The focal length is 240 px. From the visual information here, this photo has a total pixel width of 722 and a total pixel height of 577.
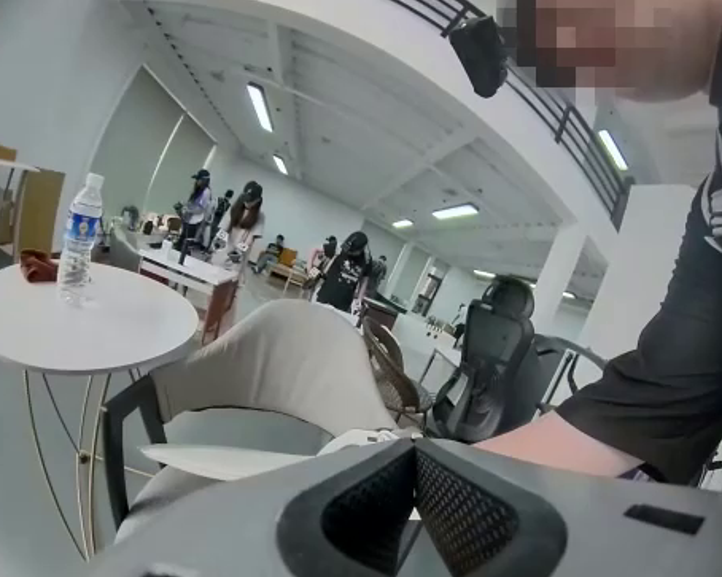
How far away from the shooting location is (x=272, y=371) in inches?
20.12

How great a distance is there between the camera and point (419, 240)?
182.00 inches

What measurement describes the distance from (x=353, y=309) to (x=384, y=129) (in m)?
2.24

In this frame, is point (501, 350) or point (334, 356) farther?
point (501, 350)

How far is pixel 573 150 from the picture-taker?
6.276 ft

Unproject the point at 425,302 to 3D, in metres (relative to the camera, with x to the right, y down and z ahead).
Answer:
(1.207, 0.259, 4.403)

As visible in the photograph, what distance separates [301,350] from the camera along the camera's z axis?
1.734ft

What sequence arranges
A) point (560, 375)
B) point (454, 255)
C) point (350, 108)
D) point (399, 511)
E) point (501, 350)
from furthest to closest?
1. point (454, 255)
2. point (350, 108)
3. point (560, 375)
4. point (501, 350)
5. point (399, 511)

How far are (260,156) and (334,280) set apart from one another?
182.41 inches

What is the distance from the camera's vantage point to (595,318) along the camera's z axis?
1.97 metres

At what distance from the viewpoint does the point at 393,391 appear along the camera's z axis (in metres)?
0.93

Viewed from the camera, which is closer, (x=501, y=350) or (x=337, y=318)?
(x=337, y=318)

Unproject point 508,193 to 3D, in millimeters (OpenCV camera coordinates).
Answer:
(1832, -1297, 2666)

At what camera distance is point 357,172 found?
174.78 inches

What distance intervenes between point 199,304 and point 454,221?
13.172ft

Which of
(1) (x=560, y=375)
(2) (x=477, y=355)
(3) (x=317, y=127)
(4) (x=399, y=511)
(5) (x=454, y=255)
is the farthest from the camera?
(5) (x=454, y=255)

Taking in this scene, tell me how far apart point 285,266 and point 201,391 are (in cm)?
516.9

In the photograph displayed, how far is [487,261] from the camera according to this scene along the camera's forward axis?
415.7 centimetres

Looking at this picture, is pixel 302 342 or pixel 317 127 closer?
pixel 302 342

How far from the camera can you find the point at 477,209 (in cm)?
302.1

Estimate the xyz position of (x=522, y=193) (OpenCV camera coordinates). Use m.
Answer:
(1.921, -1.249, 2.480)

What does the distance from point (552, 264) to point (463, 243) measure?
2.29m

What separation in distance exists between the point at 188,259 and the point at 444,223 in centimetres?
394.0
